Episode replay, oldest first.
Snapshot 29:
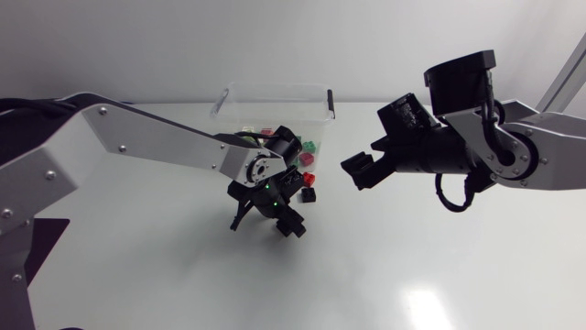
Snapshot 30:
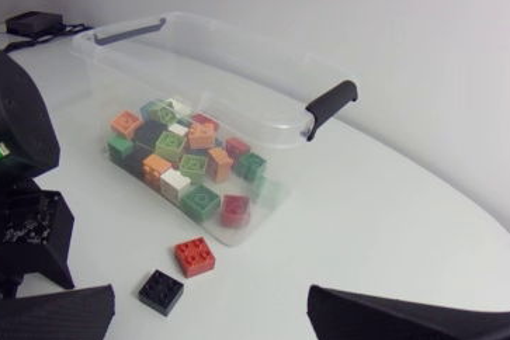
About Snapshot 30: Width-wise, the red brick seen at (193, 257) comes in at 3.7 centimetres.
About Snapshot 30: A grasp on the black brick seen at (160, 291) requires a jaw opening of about 3.4 centimetres.
